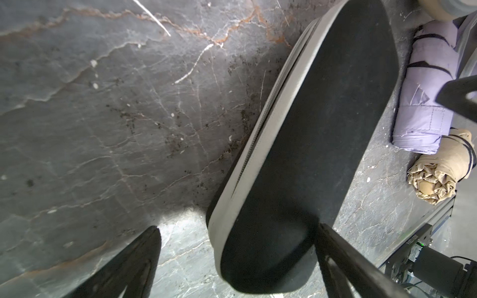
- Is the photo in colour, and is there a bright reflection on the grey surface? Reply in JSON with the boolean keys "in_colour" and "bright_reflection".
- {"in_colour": true, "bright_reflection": true}
- alignment move for the lavender umbrella at (426, 103) in centimeters?
- To aim the arm at the lavender umbrella at (426, 103), jog it 23.4 centimetres right and 3.5 centimetres up.
- How far is the lavender umbrella at (426, 103) beyond where the jaws currently end, along the gripper axis in centimeters?
- The approach-axis offset between the TCP and the lavender umbrella at (426, 103) is 14.3 centimetres.
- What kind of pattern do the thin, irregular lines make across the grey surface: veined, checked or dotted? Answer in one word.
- Veined
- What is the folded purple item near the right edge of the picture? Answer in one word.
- Umbrella
